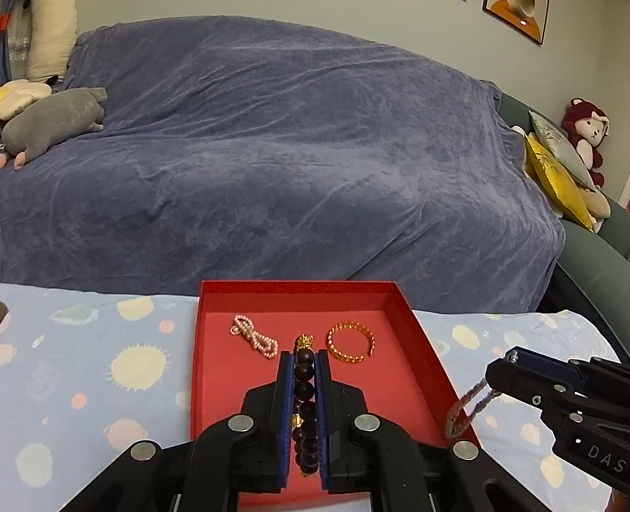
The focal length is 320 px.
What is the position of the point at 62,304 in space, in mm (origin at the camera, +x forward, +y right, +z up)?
(311, -327, -54)

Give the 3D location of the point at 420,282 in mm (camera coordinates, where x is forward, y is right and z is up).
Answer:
(885, 308, -74)

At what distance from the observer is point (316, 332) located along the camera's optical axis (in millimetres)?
367

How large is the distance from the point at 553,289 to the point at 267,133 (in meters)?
1.21

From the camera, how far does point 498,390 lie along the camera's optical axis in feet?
0.48

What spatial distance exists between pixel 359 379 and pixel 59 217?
0.85m

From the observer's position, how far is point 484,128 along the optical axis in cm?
123.8

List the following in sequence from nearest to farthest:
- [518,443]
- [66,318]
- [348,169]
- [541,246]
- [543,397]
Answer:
[543,397]
[518,443]
[66,318]
[348,169]
[541,246]

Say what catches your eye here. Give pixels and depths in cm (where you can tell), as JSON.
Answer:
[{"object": "dark bead bracelet", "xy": [304, 395]}, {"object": "gold bracelet", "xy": [351, 342]}, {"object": "red tray", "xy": [428, 349], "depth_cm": 31.4}, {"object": "blue-covered sofa", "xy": [254, 170], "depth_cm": 77.2}]

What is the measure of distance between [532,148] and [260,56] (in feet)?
4.12

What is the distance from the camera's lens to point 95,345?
0.28 metres

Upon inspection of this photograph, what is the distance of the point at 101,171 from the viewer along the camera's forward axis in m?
0.67

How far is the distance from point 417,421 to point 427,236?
0.65 meters

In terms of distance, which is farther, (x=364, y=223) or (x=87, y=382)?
(x=364, y=223)

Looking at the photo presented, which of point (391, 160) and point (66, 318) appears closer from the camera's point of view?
point (66, 318)

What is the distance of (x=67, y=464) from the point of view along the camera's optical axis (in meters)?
0.17

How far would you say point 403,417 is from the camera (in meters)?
0.29

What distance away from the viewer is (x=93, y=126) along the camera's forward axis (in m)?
0.89
